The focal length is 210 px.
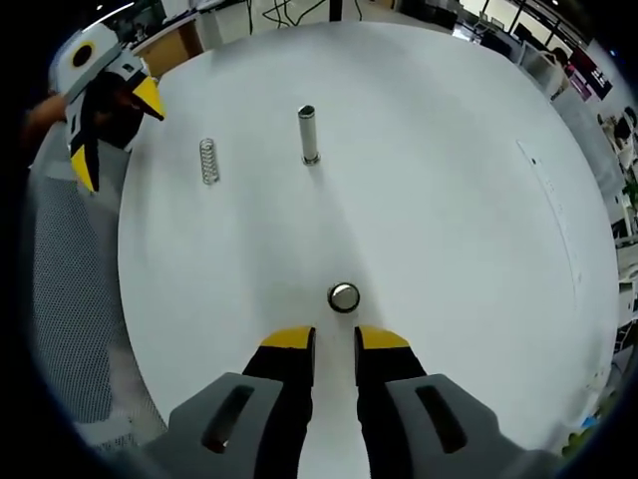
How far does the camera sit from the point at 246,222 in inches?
6.35

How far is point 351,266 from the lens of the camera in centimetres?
15.2

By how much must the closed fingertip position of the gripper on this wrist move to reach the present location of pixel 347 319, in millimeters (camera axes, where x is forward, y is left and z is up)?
(15, -10, 1)

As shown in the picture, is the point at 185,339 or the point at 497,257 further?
the point at 497,257

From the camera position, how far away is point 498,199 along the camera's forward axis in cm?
17.2

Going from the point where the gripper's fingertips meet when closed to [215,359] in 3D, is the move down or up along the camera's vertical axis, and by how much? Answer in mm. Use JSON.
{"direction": "down", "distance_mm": 38}

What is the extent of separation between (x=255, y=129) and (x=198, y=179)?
77 mm

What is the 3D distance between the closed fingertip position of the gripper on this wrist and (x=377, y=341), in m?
0.046

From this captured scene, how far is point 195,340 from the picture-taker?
0.132 meters

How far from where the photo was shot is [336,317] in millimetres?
141

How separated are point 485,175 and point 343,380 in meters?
0.244

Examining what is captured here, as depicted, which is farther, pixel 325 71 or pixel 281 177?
pixel 325 71

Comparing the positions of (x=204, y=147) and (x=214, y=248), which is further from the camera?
(x=204, y=147)

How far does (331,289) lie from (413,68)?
0.344 metres

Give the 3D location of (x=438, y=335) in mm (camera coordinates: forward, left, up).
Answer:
(136, -86, -80)

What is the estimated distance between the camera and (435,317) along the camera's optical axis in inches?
5.51

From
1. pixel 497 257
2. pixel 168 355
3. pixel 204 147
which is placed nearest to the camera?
pixel 168 355

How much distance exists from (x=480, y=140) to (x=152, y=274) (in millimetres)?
397

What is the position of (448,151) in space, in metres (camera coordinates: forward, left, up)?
(0.186, -0.128, 0.088)

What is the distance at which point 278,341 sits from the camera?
0.286ft

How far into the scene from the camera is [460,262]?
15.2 centimetres

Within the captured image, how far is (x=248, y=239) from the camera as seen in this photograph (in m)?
0.157

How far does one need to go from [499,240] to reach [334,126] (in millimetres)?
202

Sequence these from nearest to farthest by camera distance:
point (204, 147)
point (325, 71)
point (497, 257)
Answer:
point (497, 257) < point (204, 147) < point (325, 71)

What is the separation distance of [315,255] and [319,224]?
2.5 centimetres

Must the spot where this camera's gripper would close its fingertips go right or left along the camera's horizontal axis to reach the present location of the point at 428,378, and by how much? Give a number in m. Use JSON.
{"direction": "right", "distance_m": 0.030}

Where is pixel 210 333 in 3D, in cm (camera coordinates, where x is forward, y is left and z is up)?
(13.4, 9.2, -7.9)
